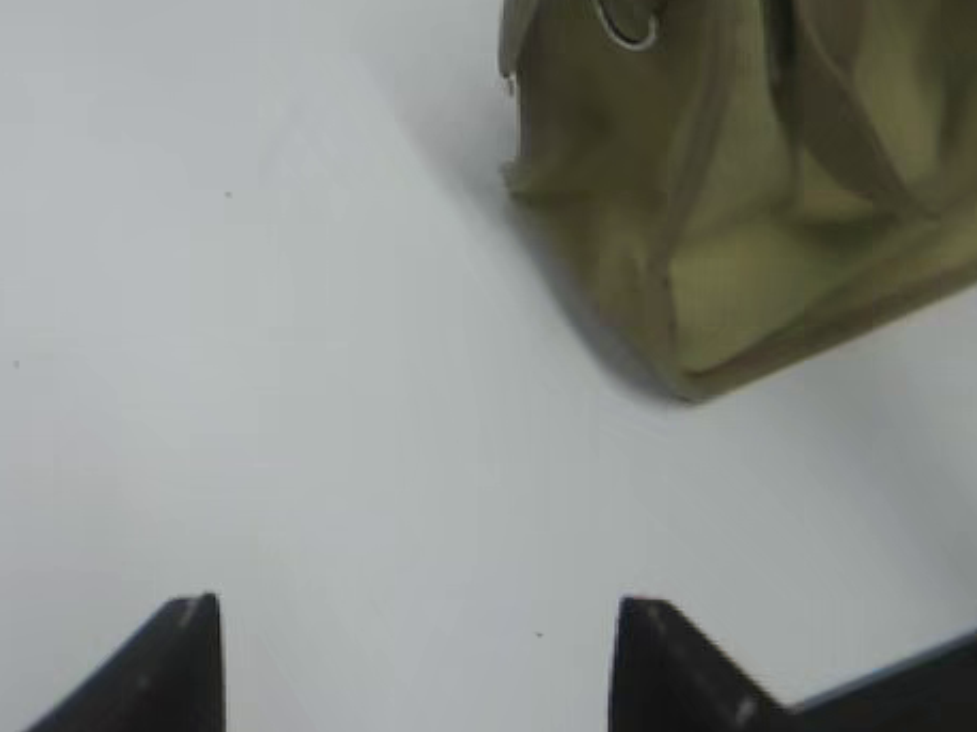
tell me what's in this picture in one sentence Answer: an olive green fabric bag sits on a plain white surface at the upper right, with two dark gripper fingers showing at the bottom edge.
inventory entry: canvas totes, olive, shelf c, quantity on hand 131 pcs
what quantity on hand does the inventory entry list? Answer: 131 pcs
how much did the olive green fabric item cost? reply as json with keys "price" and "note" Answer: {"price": null, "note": "can't tell the price from the photo"}
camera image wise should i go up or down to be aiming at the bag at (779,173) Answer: up
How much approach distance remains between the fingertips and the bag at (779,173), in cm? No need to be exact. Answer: 28
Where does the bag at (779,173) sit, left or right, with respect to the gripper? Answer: right
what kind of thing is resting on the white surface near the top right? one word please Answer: bag
